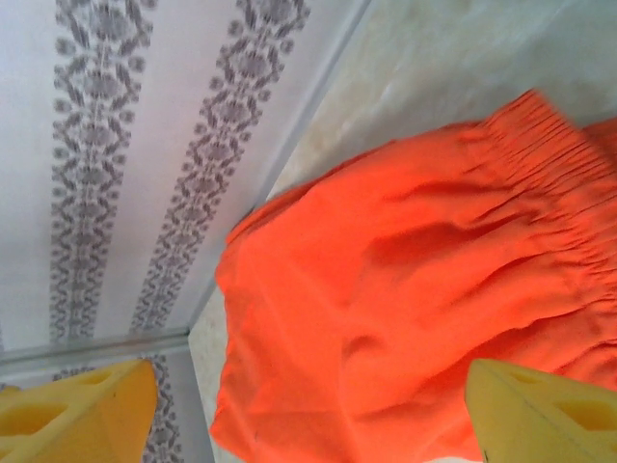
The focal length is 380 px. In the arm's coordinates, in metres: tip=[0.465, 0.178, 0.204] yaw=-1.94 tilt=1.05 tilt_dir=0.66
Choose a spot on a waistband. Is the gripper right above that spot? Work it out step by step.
Waistband: pixel (540, 154)
Spot straight below the gripper: (579, 310)
Error right in the image ≈ -0.016 m
Error up in the image ≈ 0.077 m
Image right, in the arm's axes = (cos(yaw), sin(yaw)) = (cos(-1.94), sin(-1.94)) = (-0.361, -0.933)
Image up, in the arm's axes = (-sin(yaw), cos(yaw)) = (0.933, -0.361)
Move = error right × image right + error up × image up = -0.016 × (-0.361, -0.933) + 0.077 × (0.933, -0.361) = (0.078, -0.013) m
New position = tip + move = (0.465, 0.178) + (0.078, -0.013) = (0.543, 0.165) m
Distance to move = √(0.078² + (-0.013)²) = 0.079 m
Lined up (within 0.02 m)? 0.079 ≥ 0.02, so no
